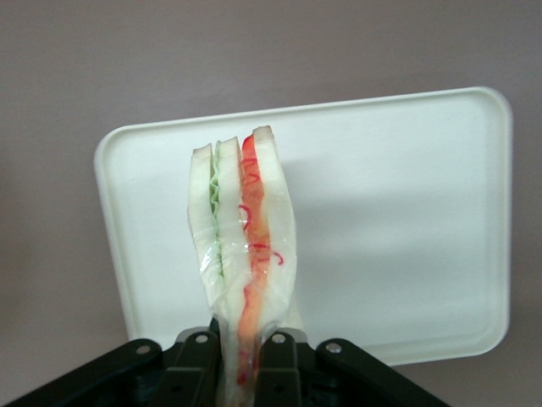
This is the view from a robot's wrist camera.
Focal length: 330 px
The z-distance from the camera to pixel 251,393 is 4.4 inches.
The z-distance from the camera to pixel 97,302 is 13.0 inches.
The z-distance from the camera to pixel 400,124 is 12.0 inches.
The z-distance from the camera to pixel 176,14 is 11.3 inches.
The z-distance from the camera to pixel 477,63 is 11.7 inches.
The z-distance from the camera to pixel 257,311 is 5.0 inches.
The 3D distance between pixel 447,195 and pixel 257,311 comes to 10.3 inches.
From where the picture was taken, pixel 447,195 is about 12.4 inches away.
